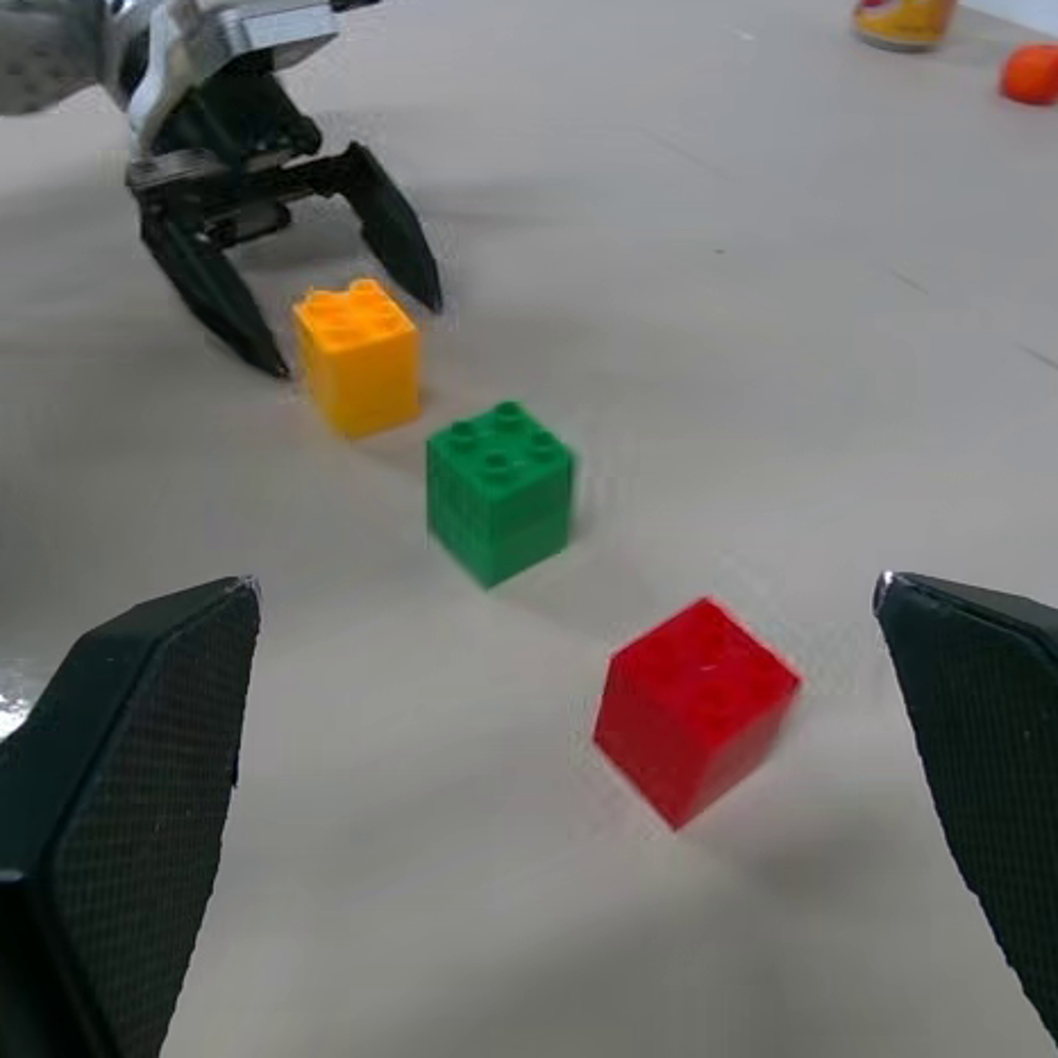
1. After the wrist spins the camera 180 degrees about its viewing axis, where does the yellow cube seen at [355, 332] appear, right or left?
right
2. Reading the photo row by row from the bottom, which of the green cube seen at [502, 473] or the red cube seen at [700, 695] would you reach first?
the red cube
3. If the yellow cube seen at [355, 332] were pushed straight toward the red cube seen at [700, 695], which way would it move from the camera's view, left or right?
right
4. Suppose scene points in front of the lens get negative z values. Which object's z is the minimum of the two, the red cube seen at [700, 695] or the yellow cube seen at [355, 332]?
the yellow cube
5. Suppose the red cube seen at [700, 695] and the green cube seen at [502, 473] swapped spots. In the image, which side of the green cube seen at [502, 473] would the red cube seen at [700, 695] then be on: left or right?
left
6. If a portrait-mode effect kept the foreground crisp and blurred the background, which of the yellow cube seen at [355, 332] or the red cube seen at [700, 695] would end up blurrier?
the yellow cube
